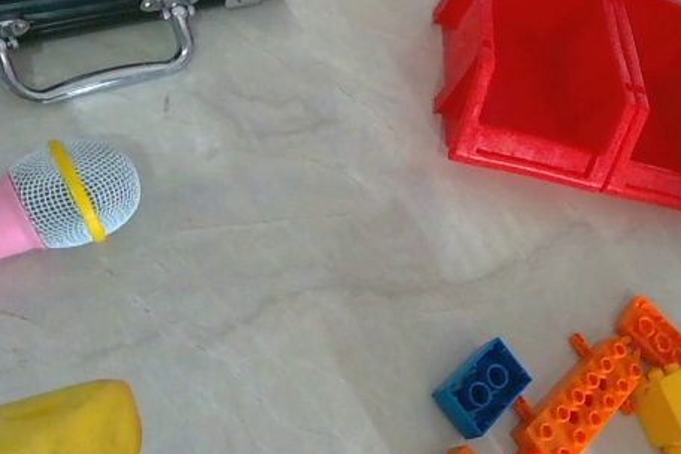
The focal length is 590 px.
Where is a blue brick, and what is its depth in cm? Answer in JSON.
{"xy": [492, 378], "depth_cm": 33.8}
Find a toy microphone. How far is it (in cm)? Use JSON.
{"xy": [69, 194], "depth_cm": 25.9}
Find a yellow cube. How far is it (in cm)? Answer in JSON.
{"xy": [671, 403], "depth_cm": 35.8}
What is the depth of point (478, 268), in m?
0.386
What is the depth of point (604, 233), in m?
0.446
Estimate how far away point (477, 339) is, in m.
0.361
